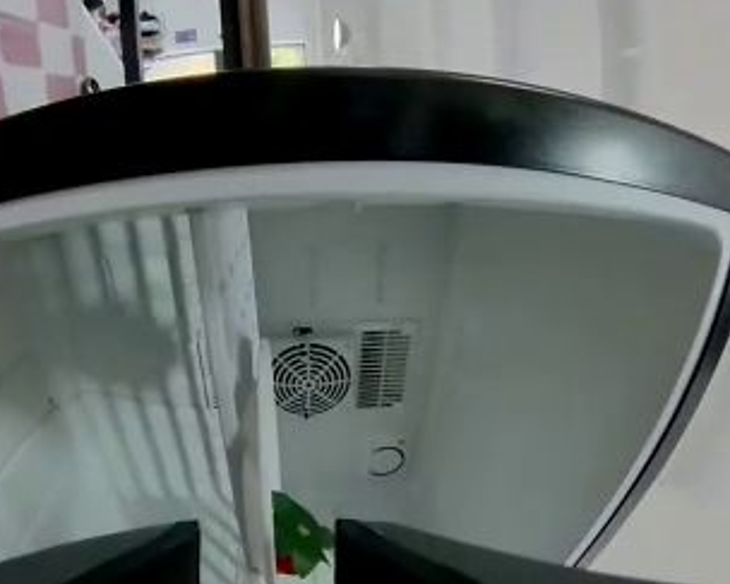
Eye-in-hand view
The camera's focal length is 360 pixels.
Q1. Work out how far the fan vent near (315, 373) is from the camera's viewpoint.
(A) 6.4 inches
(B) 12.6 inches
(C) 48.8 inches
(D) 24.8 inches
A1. B

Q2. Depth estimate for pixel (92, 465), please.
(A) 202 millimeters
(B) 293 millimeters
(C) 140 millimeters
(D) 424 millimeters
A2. B

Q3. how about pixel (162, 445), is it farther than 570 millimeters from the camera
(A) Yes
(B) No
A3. B

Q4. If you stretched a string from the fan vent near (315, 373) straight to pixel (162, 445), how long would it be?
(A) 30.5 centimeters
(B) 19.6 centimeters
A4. B

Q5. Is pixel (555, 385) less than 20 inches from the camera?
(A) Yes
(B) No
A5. A

